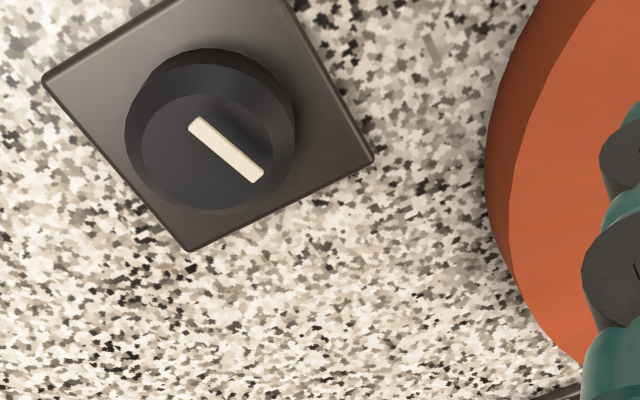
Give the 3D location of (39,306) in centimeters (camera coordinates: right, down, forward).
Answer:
(-14.2, 5.4, 29.0)

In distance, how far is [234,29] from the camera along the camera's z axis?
0.212 m

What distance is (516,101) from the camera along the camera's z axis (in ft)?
0.718

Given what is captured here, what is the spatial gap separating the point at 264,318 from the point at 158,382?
0.078 m

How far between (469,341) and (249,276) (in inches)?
5.07

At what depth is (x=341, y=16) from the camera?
0.219 meters

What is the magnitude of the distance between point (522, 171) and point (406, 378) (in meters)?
0.163

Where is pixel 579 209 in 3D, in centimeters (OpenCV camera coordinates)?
(10.4, 0.4, 23.0)

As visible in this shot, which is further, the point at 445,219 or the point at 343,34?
the point at 445,219

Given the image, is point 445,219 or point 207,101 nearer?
point 207,101

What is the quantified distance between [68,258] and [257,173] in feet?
0.426

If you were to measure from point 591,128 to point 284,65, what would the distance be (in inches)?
4.60

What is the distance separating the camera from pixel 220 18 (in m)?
0.210

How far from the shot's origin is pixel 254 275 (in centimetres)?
28.5

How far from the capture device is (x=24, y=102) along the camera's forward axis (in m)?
0.232

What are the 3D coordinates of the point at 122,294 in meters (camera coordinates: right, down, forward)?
(-0.100, 0.048, 0.288)

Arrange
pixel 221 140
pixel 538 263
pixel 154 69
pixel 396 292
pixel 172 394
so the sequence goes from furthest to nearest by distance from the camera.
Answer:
pixel 172 394
pixel 396 292
pixel 538 263
pixel 154 69
pixel 221 140

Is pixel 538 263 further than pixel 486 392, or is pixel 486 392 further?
pixel 486 392

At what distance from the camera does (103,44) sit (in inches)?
8.40

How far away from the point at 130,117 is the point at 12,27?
0.195 feet

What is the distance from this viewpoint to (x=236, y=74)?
7.93 inches

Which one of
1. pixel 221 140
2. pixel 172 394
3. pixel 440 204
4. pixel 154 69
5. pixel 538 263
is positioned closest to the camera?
pixel 221 140

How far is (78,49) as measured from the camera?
22.1 cm
